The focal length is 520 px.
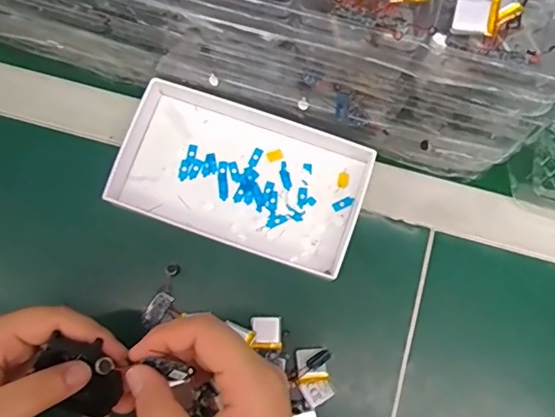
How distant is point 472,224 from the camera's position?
1.277 ft

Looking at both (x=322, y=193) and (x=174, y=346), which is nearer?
(x=174, y=346)

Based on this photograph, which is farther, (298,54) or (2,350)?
(298,54)

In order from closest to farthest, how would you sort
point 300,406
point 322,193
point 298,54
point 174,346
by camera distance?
point 174,346, point 298,54, point 300,406, point 322,193

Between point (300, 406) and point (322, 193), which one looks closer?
point (300, 406)

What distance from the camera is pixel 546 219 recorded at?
395mm

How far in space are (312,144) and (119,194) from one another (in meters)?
0.150

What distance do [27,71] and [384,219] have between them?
303mm

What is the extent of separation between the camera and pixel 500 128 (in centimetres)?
32.6

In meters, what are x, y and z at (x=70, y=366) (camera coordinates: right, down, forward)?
(-0.111, 0.085, 0.279)

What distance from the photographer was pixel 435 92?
309 mm

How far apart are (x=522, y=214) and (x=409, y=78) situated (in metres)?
0.161

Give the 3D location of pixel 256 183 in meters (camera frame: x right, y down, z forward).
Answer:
(-0.016, -0.019, 0.395)

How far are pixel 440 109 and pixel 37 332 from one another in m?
0.271

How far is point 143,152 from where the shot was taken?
398 millimetres

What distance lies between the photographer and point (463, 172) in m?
0.401

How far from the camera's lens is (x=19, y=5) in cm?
35.7

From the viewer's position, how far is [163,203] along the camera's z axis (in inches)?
15.39

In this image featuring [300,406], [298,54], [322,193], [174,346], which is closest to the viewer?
[174,346]

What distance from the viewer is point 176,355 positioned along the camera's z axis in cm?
25.9

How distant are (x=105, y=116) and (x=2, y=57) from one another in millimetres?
108

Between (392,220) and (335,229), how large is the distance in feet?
0.146

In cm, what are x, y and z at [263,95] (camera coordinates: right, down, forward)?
(-1.0, -8.0, 36.7)
